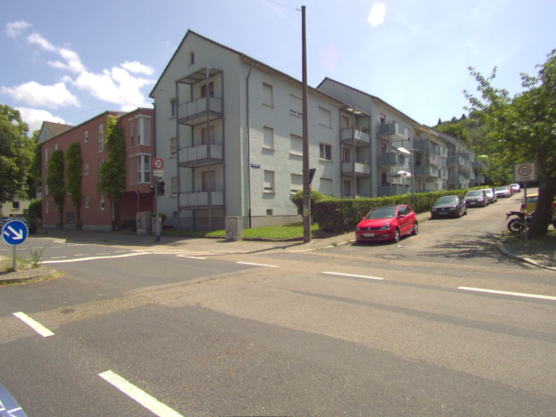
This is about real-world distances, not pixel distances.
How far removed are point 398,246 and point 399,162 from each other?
20112mm

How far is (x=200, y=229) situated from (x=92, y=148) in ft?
44.3

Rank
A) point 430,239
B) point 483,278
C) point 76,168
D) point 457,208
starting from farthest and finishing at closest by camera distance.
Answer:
point 76,168 > point 457,208 > point 430,239 > point 483,278

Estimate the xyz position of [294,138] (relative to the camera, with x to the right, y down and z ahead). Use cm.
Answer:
(118, -491, 2494)

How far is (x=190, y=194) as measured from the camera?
76.0 feet

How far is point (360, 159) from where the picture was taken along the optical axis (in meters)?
32.4

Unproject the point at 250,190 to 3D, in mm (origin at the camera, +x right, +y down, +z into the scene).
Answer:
(-1665, -1037, 20947)

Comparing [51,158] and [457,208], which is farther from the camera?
[51,158]

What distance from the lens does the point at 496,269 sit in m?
8.86

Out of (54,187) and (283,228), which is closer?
(283,228)

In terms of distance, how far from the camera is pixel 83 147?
29.5 m

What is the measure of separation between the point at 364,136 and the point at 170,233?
61.6 feet

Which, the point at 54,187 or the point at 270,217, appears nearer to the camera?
the point at 270,217

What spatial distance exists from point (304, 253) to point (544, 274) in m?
7.37

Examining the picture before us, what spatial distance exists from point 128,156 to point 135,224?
6.33m

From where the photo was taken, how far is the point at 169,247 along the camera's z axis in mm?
16645

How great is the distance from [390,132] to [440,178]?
15.8 meters

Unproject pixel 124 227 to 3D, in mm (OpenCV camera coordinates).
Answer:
(-12387, 1516, 27354)

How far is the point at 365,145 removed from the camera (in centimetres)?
3111

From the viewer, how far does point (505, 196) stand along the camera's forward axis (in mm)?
45128

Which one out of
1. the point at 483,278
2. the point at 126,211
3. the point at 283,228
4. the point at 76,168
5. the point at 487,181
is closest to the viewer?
the point at 483,278

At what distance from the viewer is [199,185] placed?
22.6 m

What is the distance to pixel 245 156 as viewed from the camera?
20.7 metres
